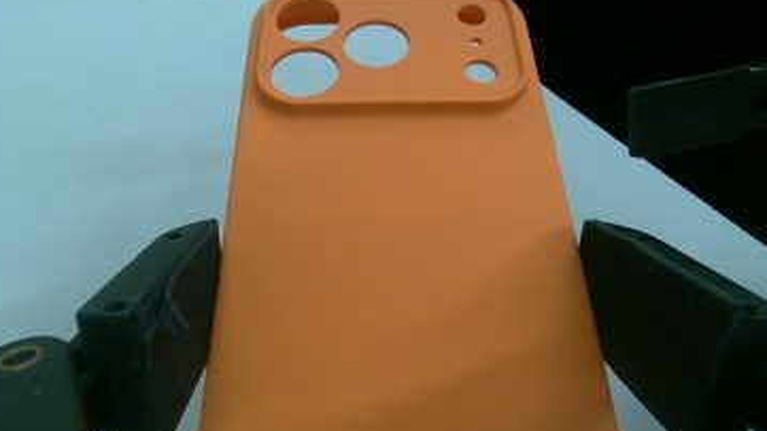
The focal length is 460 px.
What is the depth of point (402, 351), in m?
0.080
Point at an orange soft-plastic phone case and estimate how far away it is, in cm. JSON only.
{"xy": [408, 381], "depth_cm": 7.9}
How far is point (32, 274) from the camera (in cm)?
15.3
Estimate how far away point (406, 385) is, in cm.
7.9
